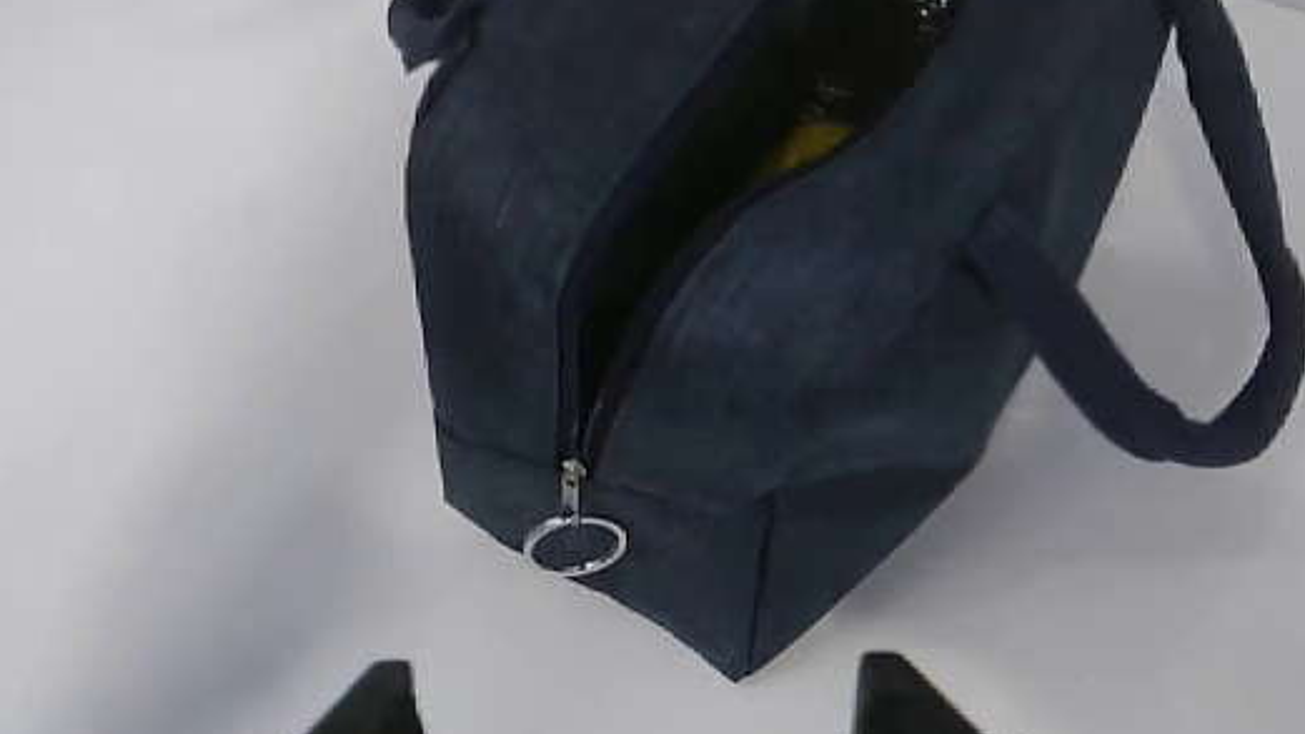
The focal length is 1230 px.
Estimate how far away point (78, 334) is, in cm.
50.4
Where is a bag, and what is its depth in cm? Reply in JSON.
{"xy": [885, 304], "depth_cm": 26.8}
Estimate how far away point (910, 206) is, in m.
0.275
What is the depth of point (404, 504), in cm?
44.5
